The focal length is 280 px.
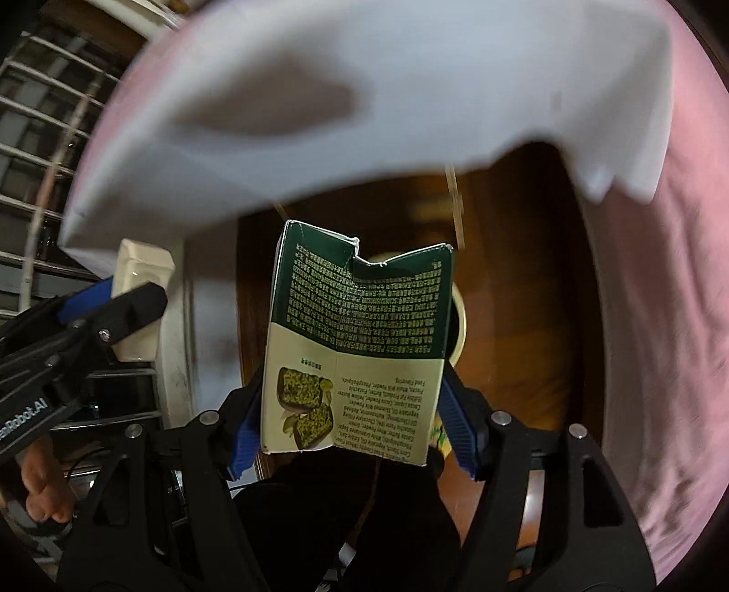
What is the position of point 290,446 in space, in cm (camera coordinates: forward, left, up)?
(8.5, 2.3, -5.4)

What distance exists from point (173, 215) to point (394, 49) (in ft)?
0.940

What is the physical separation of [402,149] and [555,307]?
66.8cm

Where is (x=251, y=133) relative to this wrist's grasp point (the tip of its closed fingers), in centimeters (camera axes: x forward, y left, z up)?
(4.4, 7.8, 15.0)

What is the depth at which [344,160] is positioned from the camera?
22.0 centimetres

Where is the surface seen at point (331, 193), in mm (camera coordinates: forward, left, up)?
(890, 82, 312)

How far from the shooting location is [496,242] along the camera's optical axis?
0.712 meters

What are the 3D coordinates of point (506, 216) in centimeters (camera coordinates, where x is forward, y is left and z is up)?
(71.0, -42.5, 20.7)

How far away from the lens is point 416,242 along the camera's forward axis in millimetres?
782

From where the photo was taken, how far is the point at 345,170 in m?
0.233

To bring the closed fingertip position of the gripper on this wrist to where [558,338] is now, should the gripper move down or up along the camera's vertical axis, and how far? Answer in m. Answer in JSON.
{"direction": "down", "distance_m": 0.095}

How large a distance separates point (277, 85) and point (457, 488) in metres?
0.938

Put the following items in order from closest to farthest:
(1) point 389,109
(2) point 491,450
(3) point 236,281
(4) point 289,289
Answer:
(2) point 491,450 < (4) point 289,289 < (1) point 389,109 < (3) point 236,281

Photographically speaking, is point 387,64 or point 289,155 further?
point 289,155

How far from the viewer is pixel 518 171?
70.9 cm

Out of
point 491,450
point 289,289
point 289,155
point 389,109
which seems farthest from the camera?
point 289,155

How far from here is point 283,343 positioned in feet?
0.292

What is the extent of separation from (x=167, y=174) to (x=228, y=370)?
2.461ft

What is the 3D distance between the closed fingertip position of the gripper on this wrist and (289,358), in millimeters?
48

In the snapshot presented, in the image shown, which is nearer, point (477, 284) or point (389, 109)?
point (389, 109)

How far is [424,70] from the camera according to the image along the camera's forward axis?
0.415 feet

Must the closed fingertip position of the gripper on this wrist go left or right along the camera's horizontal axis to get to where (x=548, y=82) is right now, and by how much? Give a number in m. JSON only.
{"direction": "right", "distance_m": 0.134}

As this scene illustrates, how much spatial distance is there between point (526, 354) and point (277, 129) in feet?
2.444

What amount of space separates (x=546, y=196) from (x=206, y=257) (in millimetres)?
1055

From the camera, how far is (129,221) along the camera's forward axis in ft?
0.823

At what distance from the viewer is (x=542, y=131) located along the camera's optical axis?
0.561ft

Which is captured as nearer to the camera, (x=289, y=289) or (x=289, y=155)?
(x=289, y=289)
